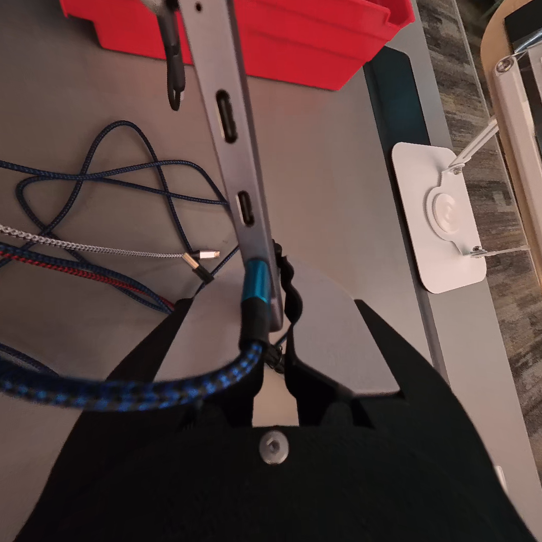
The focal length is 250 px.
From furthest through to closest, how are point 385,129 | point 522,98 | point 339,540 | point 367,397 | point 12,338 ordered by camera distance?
point 385,129 > point 522,98 > point 12,338 > point 367,397 > point 339,540

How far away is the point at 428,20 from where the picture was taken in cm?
195.9

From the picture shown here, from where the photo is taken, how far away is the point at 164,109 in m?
0.238

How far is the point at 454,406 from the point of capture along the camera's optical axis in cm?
5.9

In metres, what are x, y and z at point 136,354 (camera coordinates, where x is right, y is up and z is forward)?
(-0.040, -0.025, 0.075)

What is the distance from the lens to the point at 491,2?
8.251ft

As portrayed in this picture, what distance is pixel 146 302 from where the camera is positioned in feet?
0.663

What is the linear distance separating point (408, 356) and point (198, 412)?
0.196 ft

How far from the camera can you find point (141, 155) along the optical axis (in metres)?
0.224

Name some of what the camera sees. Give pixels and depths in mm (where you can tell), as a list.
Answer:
- blue braided cable [124,394]
- blue plug [255,283]: 81 mm
- red bin [302,38]: 240 mm

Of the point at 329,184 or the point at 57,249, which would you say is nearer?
the point at 57,249

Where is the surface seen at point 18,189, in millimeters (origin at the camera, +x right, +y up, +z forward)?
(-179, 58, 184)

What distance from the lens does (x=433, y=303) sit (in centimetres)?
34.4

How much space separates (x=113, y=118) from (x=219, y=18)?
238mm

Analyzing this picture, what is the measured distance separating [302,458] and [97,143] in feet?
0.830

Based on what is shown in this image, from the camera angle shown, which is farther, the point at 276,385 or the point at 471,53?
the point at 471,53

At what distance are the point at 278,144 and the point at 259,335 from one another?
268 millimetres

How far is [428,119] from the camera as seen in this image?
1.352ft
